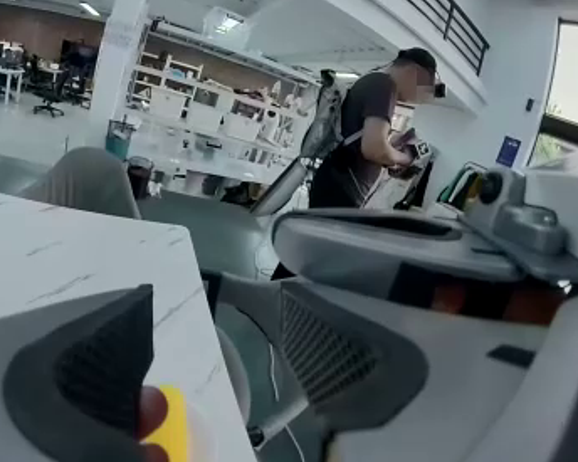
**Question:** What distance separates point (212,108) from the camera? Report lengths in feet.
**Answer:** 6.9 feet

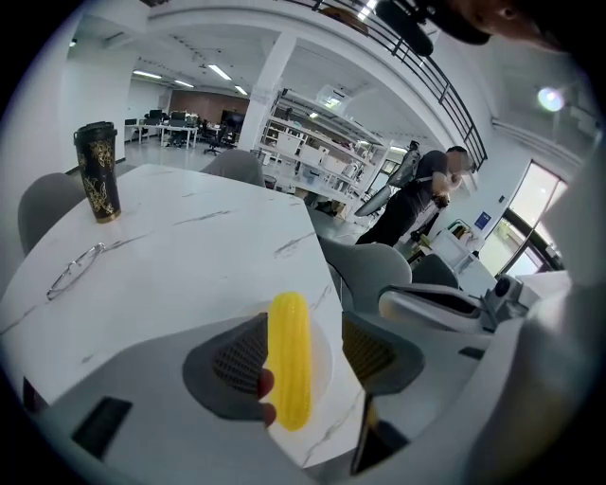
**Question:** What distance separates the plate at (328,365) from the camera? Report lengths in feet.
**Answer:** 0.5 feet

